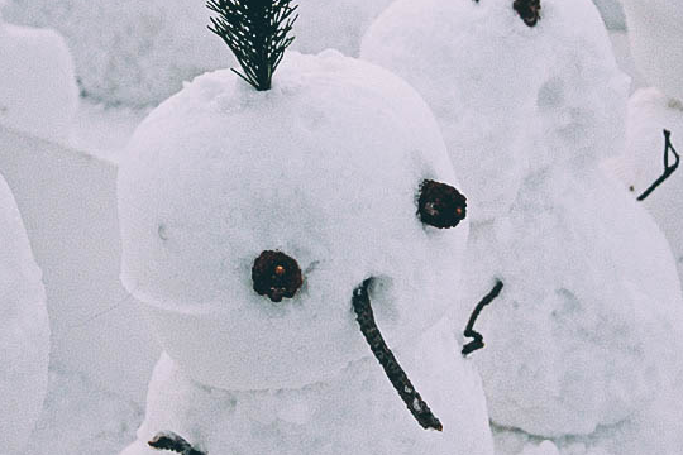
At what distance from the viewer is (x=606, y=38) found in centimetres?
158

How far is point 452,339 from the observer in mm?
1440

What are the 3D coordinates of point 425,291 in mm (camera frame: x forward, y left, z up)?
(1160, -102, -77)

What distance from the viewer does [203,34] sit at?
486 centimetres

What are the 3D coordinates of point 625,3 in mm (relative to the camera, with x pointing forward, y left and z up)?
(2010, -595, 470)

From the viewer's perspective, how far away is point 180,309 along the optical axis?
43.6 inches

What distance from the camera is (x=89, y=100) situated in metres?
5.57

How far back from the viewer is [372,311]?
1126 millimetres

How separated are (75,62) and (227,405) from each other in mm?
4732

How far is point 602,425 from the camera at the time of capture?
173 cm

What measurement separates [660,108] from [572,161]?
56cm

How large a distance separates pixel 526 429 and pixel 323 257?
2.63 feet

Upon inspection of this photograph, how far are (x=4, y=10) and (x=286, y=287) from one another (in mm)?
5354

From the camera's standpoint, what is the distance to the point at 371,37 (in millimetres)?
1613

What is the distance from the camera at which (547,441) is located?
1604mm

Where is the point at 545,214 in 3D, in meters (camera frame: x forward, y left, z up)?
(1.64, -0.35, 0.02)
